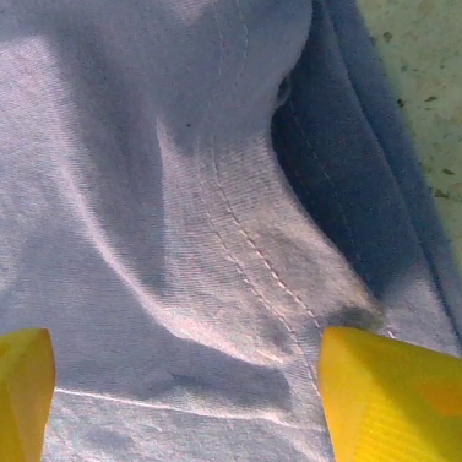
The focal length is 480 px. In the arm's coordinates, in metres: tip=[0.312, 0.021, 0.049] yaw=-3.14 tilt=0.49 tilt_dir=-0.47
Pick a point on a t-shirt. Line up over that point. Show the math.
T-shirt: at (129, 146)
Going straight down, the gripper lands at: (220, 308)
Error right in the image ≈ -0.033 m
Error up in the image ≈ 0.032 m
Image right, in the arm's axes = (cos(yaw), sin(yaw)) = (cos(-3.14), sin(-3.14)) = (-1.000, -0.002)
Image up, in the arm's axes = (-sin(yaw), cos(yaw)) = (0.002, -1.000)
Move = error right × image right + error up × image up = -0.033 × (-1.000, -0.002) + 0.032 × (0.002, -1.000) = (0.033, -0.032) m
New position = tip + move = (0.312, 0.021) + (0.033, -0.032) = (0.345, -0.011) m
Length of the move = √(0.033² + (-0.032)²) = 0.046 m
Lined up before moving (within 0.02 m)? 0.046 ≥ 0.02, so no
